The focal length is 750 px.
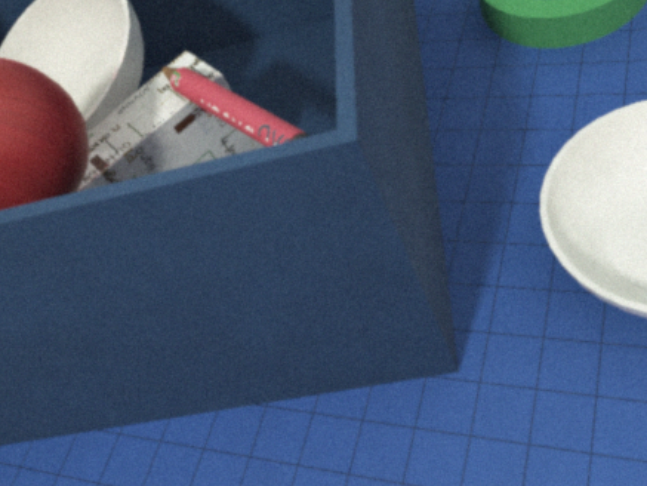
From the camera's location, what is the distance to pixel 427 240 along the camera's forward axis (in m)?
0.34

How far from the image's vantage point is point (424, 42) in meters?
0.51

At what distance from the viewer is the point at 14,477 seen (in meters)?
0.42

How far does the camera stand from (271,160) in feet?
0.79

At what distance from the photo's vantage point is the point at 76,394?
1.243ft

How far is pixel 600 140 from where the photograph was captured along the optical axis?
37.5 centimetres

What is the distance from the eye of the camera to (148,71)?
0.59 meters

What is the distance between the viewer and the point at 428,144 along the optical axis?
436mm

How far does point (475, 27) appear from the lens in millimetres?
498
